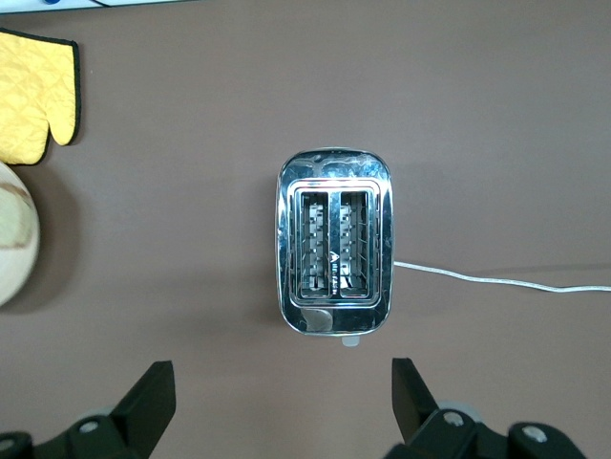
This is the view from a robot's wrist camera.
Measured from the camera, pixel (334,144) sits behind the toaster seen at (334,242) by 16.9 centimetres.
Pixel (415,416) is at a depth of 11.6 centimetres.
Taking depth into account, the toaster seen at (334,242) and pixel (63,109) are 54.9 centimetres apart.
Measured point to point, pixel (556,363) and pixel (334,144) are 56.7 centimetres apart.
